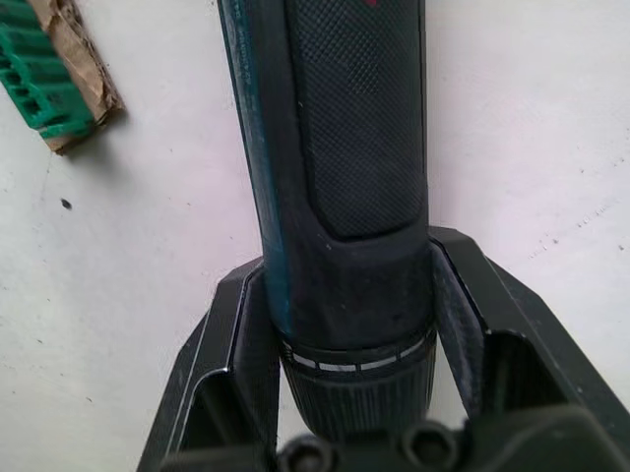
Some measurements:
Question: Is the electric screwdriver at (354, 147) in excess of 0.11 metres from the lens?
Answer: nope

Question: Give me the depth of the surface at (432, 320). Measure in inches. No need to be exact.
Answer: approx. 3 inches

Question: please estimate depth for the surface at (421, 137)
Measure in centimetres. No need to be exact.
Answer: approx. 7 centimetres

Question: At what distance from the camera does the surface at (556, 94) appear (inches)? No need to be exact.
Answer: approx. 3 inches

